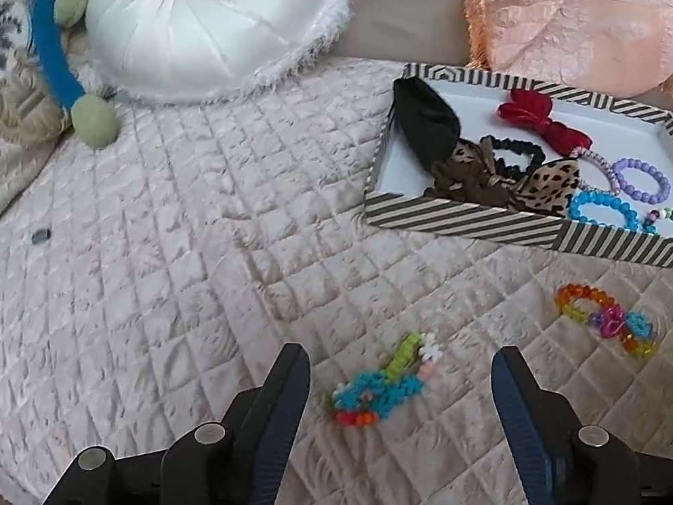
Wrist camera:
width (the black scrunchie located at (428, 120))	47 mm.
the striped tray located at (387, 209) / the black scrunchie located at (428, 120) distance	99 mm.
